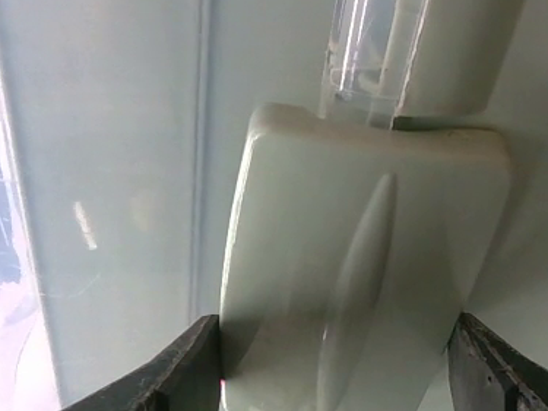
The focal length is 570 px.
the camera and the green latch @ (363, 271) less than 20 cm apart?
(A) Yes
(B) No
A
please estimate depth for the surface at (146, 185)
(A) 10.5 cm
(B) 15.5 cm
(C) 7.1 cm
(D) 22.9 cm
B
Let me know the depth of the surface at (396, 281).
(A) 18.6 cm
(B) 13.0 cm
B
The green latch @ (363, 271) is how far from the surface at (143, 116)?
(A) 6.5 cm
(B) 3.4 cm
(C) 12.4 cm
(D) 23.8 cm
A
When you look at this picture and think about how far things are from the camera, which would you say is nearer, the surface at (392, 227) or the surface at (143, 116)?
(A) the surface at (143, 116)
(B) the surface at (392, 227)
B
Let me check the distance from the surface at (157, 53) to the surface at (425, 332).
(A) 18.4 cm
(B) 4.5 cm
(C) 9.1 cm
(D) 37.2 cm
C
